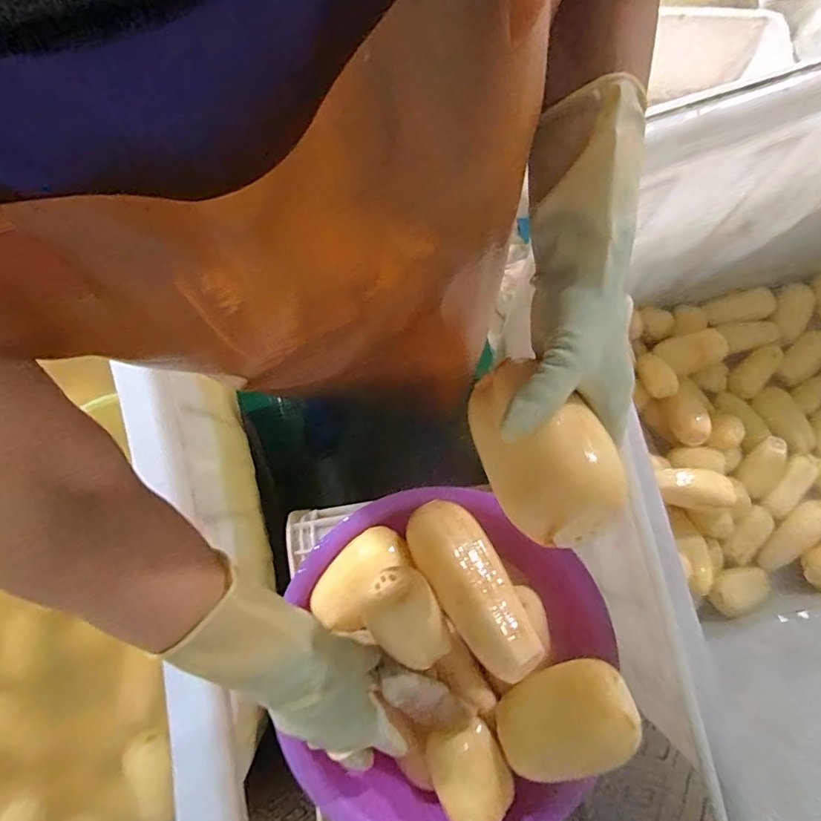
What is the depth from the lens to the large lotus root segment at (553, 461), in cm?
32.7
